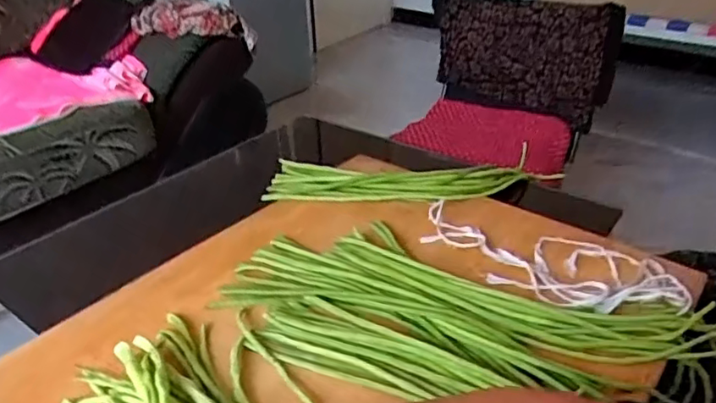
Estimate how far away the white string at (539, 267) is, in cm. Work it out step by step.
Opposite edges: (422, 236), (687, 310)
Physical span ≈ 31.8 cm
Span in the image = sqrt((687 - 422)^2 + (310 - 236)^2) = 275 px
Focal length ≈ 590 px
Depth = focal length * physical span / span in the image = 590 * 31.8 / 275 = 68.2 cm
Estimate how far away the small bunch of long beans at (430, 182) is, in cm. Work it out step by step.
Opposite edges: (262, 195), (563, 174)
Physical span ≈ 43.8 cm
Span in the image = sqrt((563 - 262)^2 + (195 - 174)^2) = 302 px
Depth = focal length * physical span / span in the image = 590 * 43.8 / 302 = 85.6 cm
